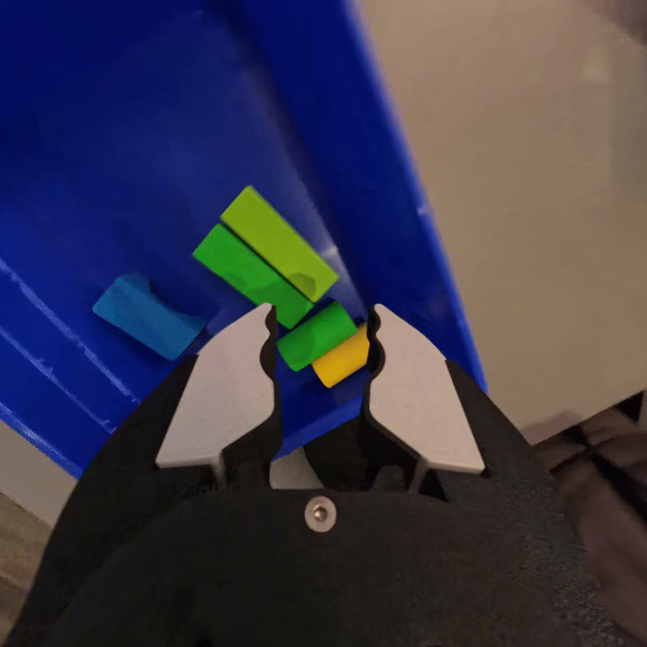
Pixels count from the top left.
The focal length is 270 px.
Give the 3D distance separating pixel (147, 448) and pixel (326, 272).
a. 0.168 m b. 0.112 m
a.

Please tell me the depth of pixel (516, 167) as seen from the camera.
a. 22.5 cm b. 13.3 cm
a.

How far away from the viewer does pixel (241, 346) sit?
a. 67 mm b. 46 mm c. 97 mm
c.

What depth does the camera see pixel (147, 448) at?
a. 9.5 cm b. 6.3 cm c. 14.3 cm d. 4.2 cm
b.

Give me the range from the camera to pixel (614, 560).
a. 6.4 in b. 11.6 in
b.

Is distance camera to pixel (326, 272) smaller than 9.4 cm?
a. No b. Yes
a.

